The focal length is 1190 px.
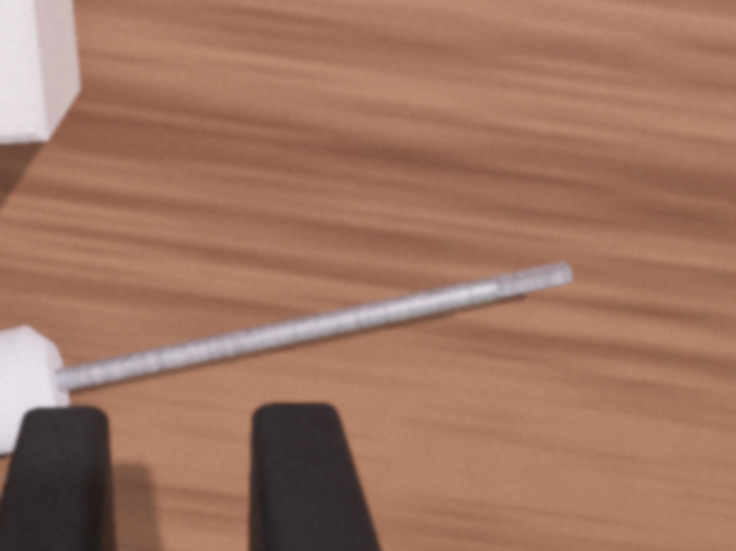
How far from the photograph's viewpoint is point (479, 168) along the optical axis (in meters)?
0.171

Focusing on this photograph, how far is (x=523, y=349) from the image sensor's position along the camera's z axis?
0.181 metres

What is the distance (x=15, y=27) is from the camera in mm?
123

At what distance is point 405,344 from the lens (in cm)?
17.9

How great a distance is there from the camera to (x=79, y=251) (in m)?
0.168

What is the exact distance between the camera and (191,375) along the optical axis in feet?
0.578

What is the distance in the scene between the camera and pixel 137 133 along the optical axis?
16.4cm
